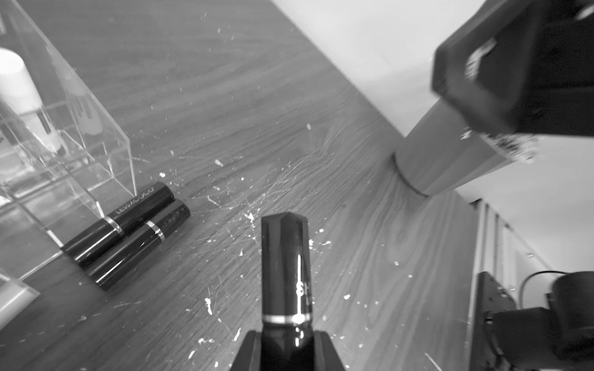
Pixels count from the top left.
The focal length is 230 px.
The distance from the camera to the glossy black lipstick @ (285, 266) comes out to 8 centimeters.
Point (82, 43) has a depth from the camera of 25 centimeters.
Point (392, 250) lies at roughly 32 centimeters from the camera.
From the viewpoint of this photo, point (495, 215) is 53 centimeters away.
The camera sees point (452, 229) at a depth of 42 centimeters.
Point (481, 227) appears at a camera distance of 48 centimeters.
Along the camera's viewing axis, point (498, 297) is 36 centimeters out.
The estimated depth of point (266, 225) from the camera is 9 centimeters.
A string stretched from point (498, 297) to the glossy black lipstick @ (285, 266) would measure 44 centimeters.
